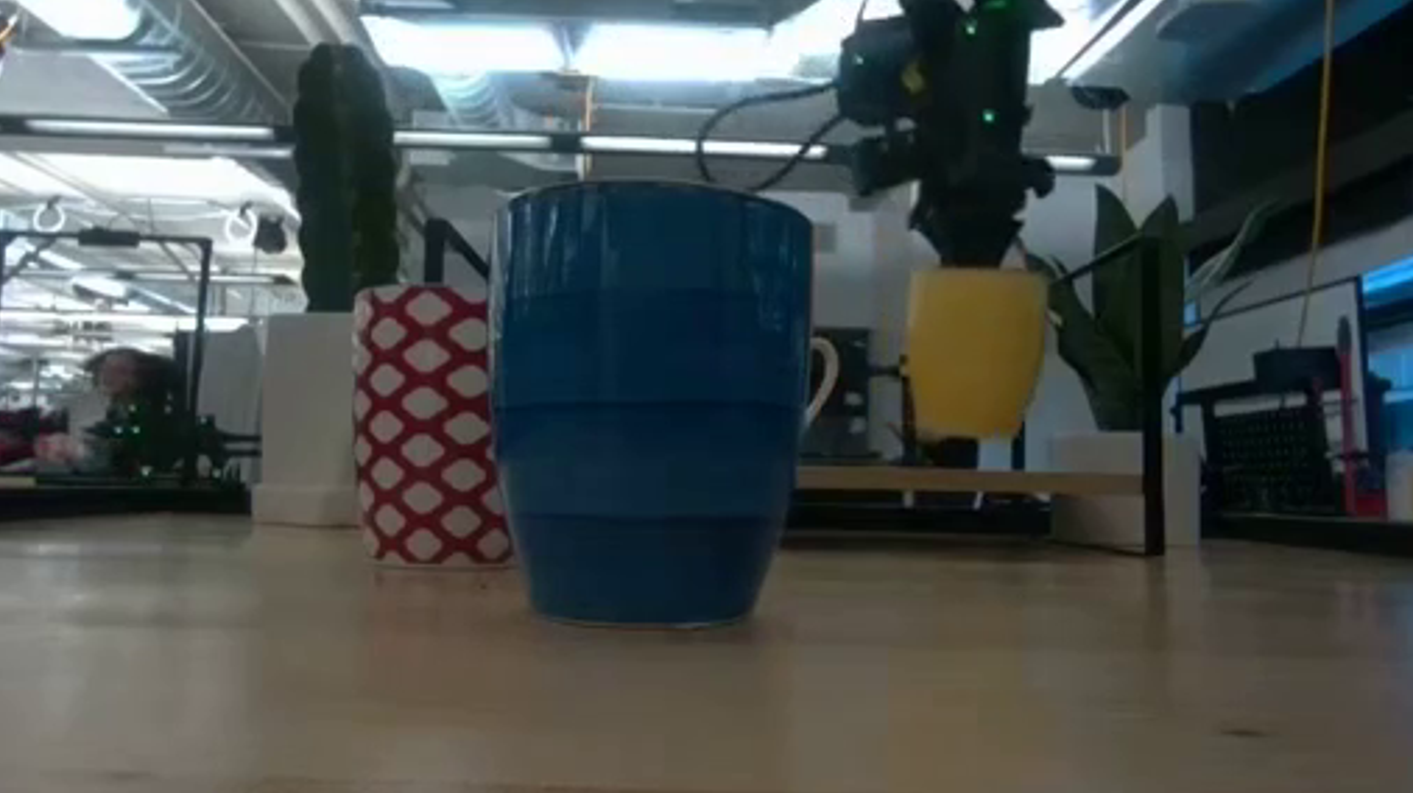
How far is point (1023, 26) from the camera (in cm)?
60.1
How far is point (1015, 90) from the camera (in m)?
0.60
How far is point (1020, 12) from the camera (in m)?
0.59
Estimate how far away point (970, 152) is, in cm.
53.8
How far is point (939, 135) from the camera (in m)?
0.60
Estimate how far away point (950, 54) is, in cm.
61.4
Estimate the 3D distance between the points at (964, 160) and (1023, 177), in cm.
3.5
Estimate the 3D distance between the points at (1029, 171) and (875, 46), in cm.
17.9
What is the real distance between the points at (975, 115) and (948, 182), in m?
0.07
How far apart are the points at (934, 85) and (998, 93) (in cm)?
6.3
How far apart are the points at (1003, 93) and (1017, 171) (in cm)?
9.4
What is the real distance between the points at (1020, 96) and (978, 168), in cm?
10.9
